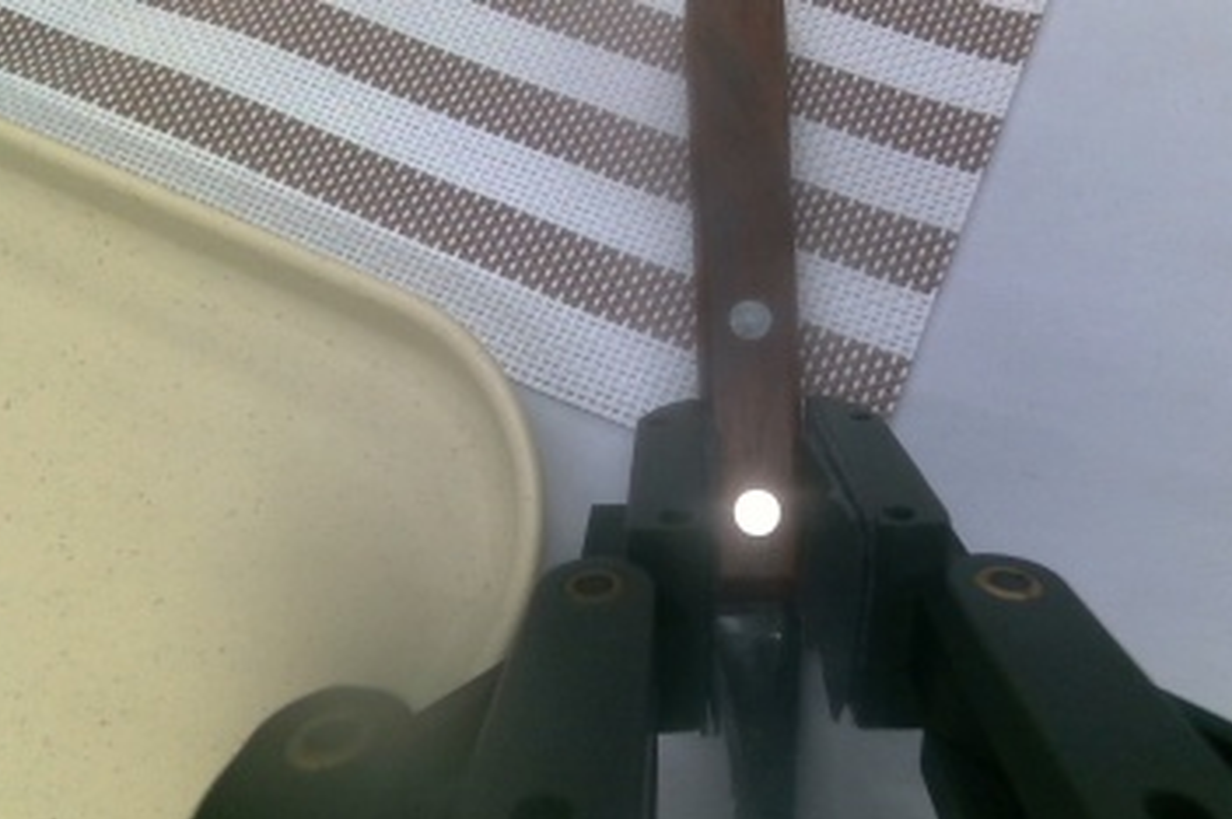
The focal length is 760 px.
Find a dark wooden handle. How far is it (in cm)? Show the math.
Position in the image: (743, 166)
Opposite edges: (700, 300), (794, 296)
Size in the image = √((794 - 700)² + (300 - 296)²) = 94 px
Real size ≈ 1.1 cm
Distance from the camera = focal length · real size / size in the image = 760 · 1.1 / 94 = 8.9 cm
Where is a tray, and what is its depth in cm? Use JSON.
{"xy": [246, 498], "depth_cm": 10.8}
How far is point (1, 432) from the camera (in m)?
0.113
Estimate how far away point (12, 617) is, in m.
0.105
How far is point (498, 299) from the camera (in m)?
0.118
